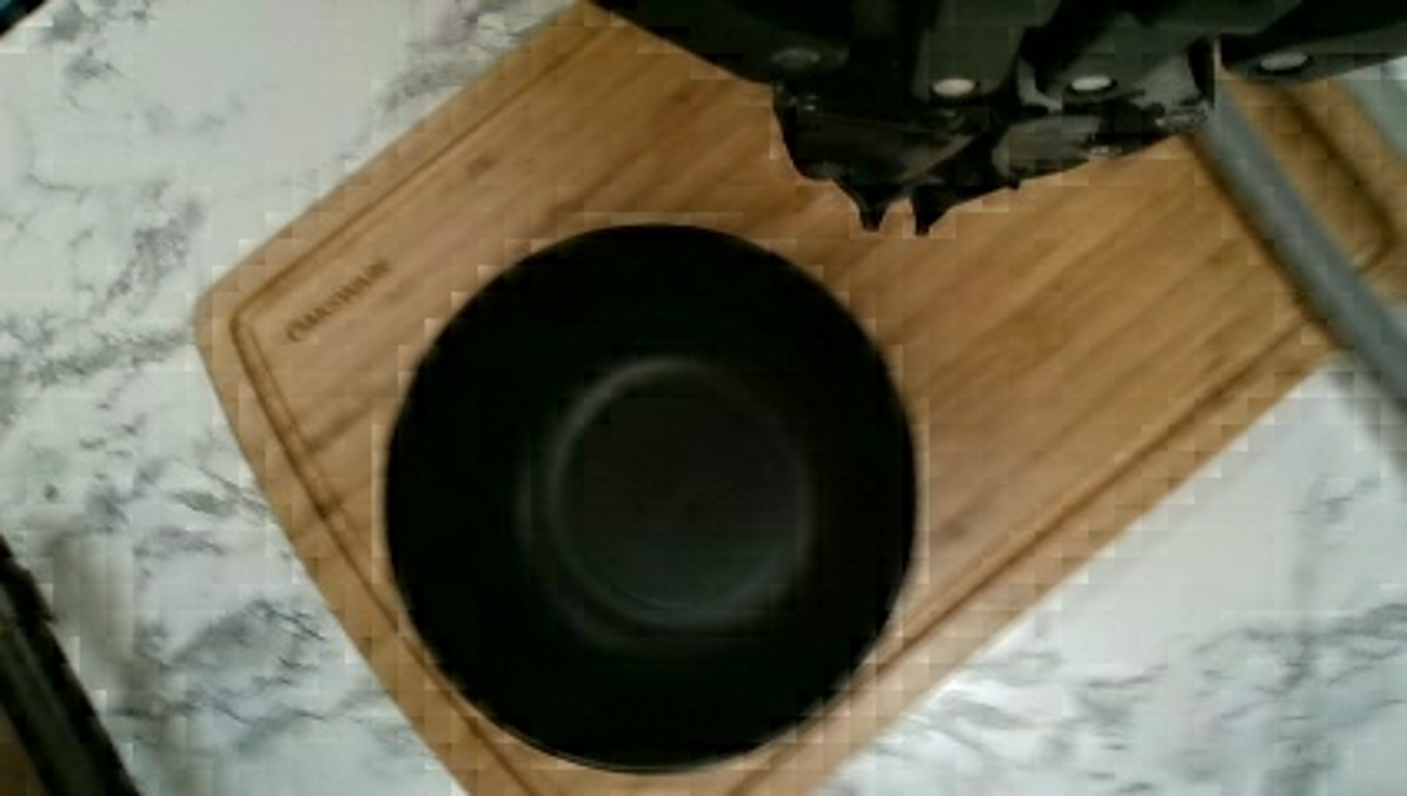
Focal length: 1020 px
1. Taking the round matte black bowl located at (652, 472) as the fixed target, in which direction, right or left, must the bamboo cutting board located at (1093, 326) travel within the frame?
left
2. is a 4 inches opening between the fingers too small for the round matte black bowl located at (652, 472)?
yes
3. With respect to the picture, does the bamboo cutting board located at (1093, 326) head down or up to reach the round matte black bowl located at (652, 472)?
down
